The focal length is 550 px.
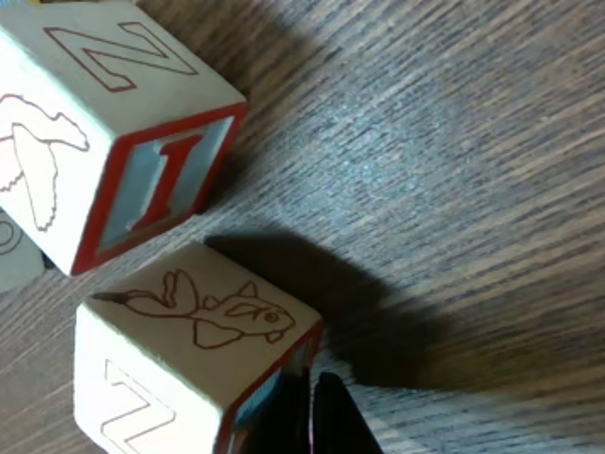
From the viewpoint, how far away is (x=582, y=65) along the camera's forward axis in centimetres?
6.5

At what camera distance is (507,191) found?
0.075m

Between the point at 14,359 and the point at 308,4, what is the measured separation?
0.152m

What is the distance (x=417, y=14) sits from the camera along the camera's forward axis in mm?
73

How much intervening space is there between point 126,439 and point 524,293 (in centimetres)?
6.4

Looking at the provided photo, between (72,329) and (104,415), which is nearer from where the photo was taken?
(104,415)

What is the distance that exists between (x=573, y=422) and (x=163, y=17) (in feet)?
0.307

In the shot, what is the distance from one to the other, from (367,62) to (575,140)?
30mm

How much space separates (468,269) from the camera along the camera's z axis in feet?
0.271

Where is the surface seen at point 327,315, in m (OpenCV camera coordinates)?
(0.005, 0.016, 0.100)

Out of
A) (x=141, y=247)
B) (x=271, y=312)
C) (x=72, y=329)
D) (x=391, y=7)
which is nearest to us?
(x=391, y=7)

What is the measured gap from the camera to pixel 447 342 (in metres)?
0.089

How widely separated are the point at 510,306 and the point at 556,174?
2.1 centimetres

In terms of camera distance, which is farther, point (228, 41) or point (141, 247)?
point (141, 247)

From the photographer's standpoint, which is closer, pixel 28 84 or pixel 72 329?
pixel 28 84

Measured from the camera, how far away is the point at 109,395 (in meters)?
0.087

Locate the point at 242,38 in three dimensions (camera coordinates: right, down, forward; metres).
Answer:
(-0.010, -0.031, 0.089)

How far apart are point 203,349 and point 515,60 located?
0.194 feet

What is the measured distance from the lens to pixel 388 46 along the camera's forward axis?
77mm

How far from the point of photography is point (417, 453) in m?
0.101

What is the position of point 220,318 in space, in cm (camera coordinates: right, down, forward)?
(-1.3, 1.5, 9.0)

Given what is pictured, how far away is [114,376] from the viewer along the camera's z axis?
0.277 ft

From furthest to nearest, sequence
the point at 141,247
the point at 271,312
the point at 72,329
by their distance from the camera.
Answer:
the point at 72,329 > the point at 141,247 > the point at 271,312
